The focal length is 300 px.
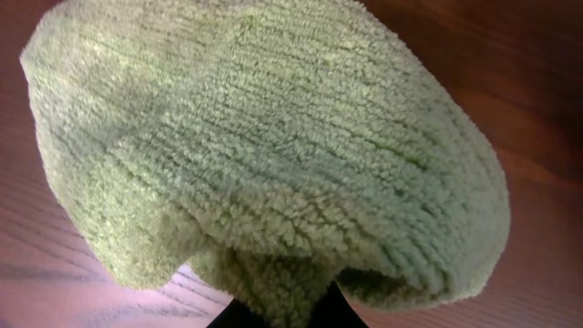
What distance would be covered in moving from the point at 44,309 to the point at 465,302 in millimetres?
318

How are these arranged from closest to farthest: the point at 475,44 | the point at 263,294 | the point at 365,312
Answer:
the point at 263,294
the point at 475,44
the point at 365,312

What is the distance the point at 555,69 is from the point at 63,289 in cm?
38.7

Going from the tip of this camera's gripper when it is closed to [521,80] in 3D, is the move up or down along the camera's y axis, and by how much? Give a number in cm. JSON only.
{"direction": "up", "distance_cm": 9.2}

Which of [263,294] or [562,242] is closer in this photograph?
[263,294]

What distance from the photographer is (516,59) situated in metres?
0.202

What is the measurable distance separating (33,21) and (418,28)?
0.852ft

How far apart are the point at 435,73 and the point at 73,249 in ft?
0.947

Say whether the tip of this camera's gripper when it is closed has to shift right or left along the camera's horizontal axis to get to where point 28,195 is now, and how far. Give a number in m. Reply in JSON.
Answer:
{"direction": "left", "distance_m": 0.187}

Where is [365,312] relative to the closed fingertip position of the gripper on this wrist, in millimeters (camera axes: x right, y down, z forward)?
(58, 78, 127)

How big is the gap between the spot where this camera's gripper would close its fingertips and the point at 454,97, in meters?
0.177

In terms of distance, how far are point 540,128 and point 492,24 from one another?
0.266ft

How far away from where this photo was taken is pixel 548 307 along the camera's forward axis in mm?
222

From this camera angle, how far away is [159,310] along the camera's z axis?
22.1 centimetres

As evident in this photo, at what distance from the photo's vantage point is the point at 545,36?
0.656 ft

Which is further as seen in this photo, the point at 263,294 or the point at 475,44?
the point at 475,44

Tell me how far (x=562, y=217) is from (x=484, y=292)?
7.9 centimetres

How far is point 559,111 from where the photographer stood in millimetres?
206

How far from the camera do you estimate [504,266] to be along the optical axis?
21.8 cm

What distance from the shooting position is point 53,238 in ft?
0.704

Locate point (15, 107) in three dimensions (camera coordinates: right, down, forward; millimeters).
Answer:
(-190, -38, 204)

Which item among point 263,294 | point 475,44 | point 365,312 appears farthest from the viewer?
point 365,312

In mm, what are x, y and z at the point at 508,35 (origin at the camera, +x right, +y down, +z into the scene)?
(150, -87, 200)

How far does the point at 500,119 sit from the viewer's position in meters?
0.206

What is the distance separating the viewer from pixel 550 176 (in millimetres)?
211

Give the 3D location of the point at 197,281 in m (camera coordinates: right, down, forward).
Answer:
(-0.068, 0.088, 0.219)
